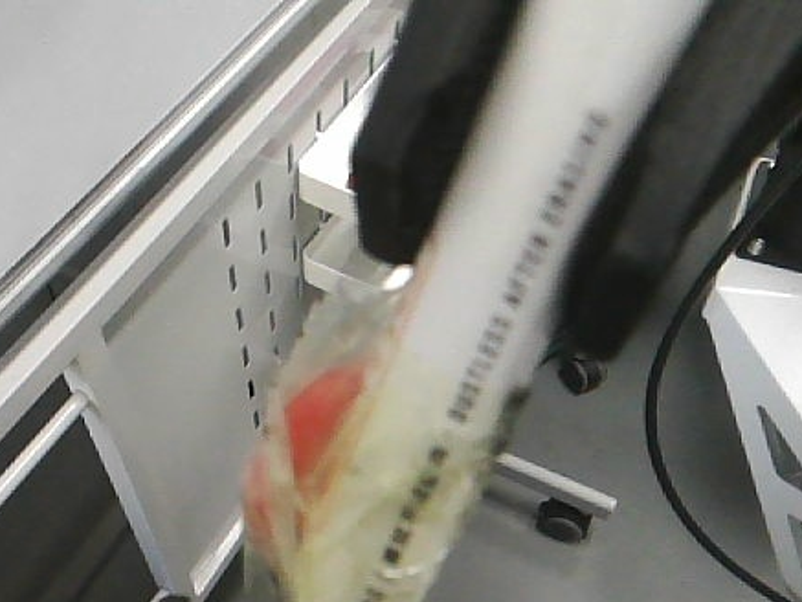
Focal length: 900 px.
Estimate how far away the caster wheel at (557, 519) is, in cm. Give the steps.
Actual size ≈ 6.8 cm
Edges: (538, 512), (587, 532)
Size in pixels = sqrt((587 - 538)^2 + (532 - 512)^2) = 53 px
Depth = focal length * actual size / size in pixels = 900 * 6.8 / 53 = 115.5 cm
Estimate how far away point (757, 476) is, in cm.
51.9
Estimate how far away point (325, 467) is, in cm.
8.3
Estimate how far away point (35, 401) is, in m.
0.45
